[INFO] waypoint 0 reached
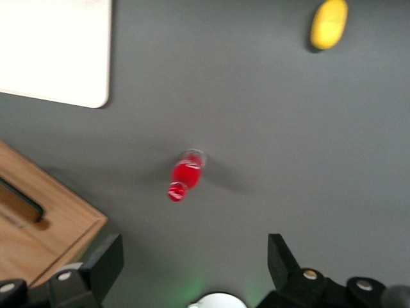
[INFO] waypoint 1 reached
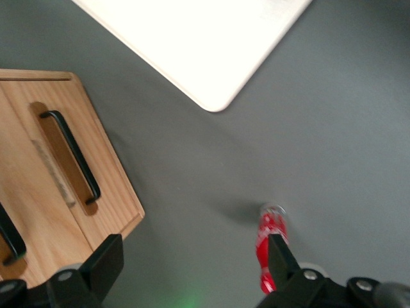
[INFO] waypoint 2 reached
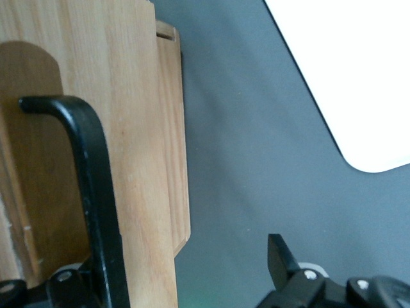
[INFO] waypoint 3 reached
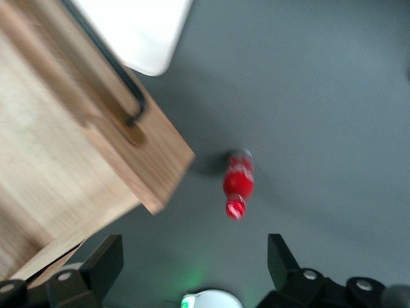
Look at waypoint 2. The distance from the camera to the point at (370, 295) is 8.2 centimeters.
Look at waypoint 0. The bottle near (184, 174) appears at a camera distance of 44.7 centimeters.
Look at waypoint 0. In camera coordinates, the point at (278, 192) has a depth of 58.9 centimeters.
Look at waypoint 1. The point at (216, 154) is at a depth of 49.2 centimeters.
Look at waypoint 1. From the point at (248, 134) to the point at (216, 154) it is 7.5 centimeters.
